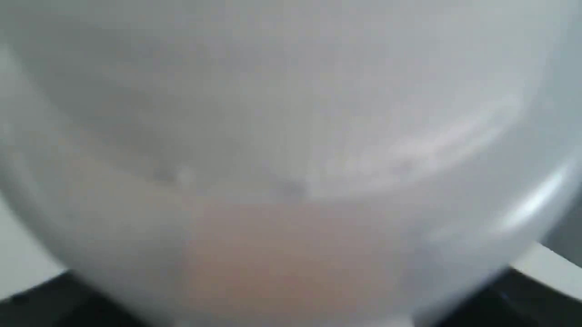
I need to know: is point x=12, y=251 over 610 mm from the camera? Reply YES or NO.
NO
